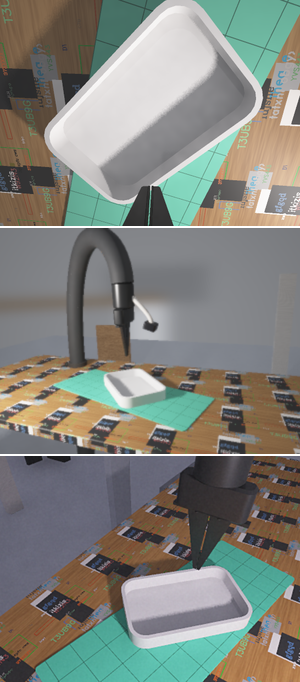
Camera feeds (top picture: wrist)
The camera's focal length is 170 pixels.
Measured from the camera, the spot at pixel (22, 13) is 215 millimeters away.
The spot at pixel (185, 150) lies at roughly 235 millimeters from the camera.
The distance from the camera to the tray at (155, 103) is 228 millimeters.
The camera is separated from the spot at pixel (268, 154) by 241 millimeters.
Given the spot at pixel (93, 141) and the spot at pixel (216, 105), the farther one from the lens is the spot at pixel (93, 141).
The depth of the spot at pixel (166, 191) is 278 millimeters.
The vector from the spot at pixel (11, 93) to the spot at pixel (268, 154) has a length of 381 millimeters.
